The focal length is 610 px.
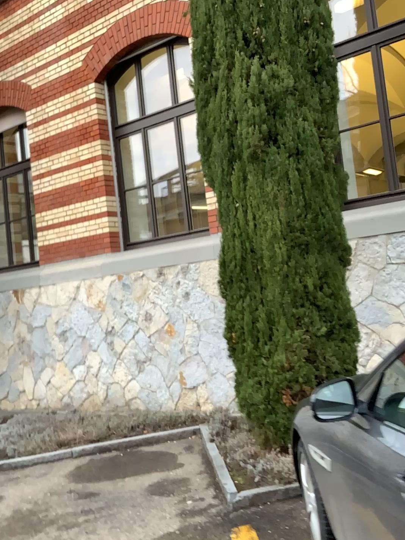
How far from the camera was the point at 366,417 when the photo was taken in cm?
226

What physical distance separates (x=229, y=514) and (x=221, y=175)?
7.78 feet

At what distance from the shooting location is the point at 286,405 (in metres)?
4.45

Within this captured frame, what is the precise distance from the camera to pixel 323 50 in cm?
457

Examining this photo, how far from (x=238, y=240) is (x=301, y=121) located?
3.29ft

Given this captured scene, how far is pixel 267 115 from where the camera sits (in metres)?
4.41

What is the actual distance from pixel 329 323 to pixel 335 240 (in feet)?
1.97

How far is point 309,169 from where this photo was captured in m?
4.38

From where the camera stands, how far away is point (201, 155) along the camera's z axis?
15.5 feet

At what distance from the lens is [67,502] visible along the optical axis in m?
4.75

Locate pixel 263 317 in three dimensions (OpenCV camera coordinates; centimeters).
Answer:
(45, 35, 448)

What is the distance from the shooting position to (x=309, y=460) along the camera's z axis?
2.96 metres

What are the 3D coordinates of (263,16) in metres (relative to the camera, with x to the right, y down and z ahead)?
(0.46, -1.91, 4.46)

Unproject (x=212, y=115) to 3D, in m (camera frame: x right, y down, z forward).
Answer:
(0.08, -1.19, 4.63)

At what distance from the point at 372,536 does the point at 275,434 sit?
2.42 m

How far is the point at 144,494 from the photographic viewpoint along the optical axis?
463 centimetres

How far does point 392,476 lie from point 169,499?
2893 mm
